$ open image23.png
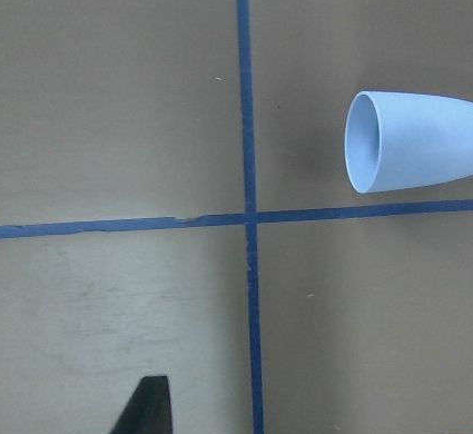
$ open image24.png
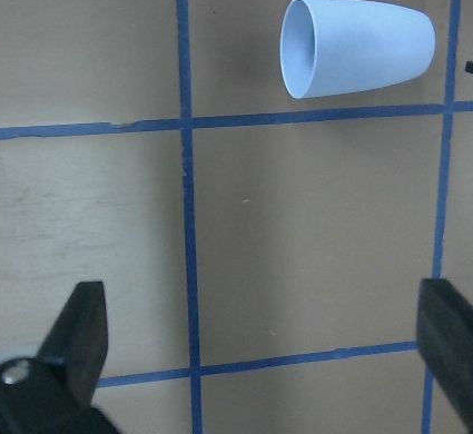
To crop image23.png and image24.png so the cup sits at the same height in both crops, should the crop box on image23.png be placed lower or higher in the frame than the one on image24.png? lower
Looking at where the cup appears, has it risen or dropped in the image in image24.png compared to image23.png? risen
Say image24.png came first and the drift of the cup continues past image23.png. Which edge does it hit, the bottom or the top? the bottom
